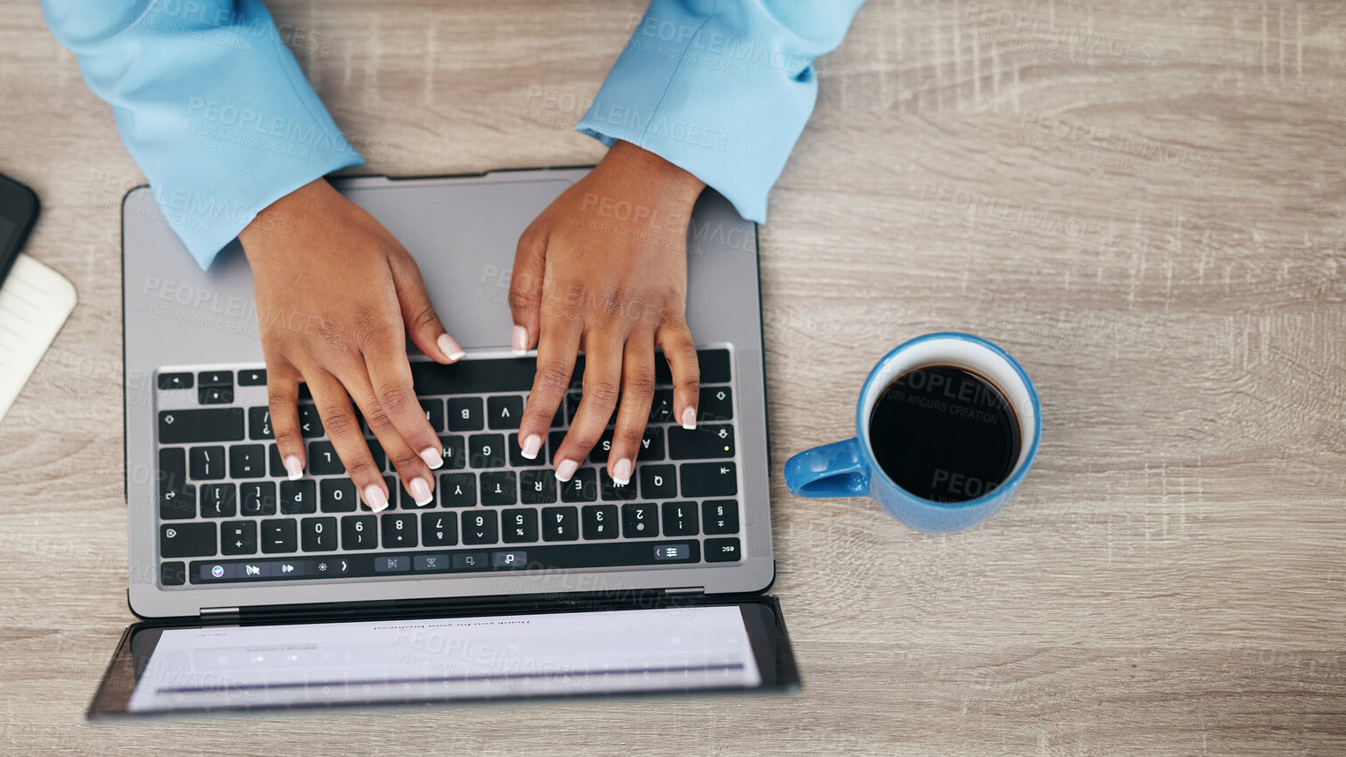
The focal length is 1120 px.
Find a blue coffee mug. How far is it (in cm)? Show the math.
Location: (863, 465)
Edges: (802, 496), (1026, 376)
Size in the image = sqrt((1026 - 802)^2 + (496 - 376)^2) = 254 px
Actual size ≈ 10.9 cm
Distance = focal length * actual size / size in the image = 1120 * 10.9 / 254 = 48.1 cm
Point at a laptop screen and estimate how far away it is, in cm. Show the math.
Location: (442, 657)
Edges: (105, 682), (785, 646)
Size in the image = sqrt((785 - 105)^2 + (682 - 646)^2) = 681 px
Actual size ≈ 29.9 cm
Distance = focal length * actual size / size in the image = 1120 * 29.9 / 681 = 49.2 cm
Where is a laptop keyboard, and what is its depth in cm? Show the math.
Location: (472, 482)
Edges: (161, 486), (734, 482)
Size in the image = sqrt((734 - 161)^2 + (486 - 482)^2) = 573 px
Actual size ≈ 27.3 cm
Distance = focal length * actual size / size in the image = 1120 * 27.3 / 573 = 53.4 cm
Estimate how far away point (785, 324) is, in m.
0.56
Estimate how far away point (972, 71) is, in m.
0.57
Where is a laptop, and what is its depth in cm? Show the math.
Location: (488, 517)
Edges: (126, 486), (763, 498)
Size in the image = sqrt((763 - 126)^2 + (498 - 486)^2) = 637 px
Actual size ≈ 30.2 cm
Distance = focal length * actual size / size in the image = 1120 * 30.2 / 637 = 53.1 cm
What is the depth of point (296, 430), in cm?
53.5
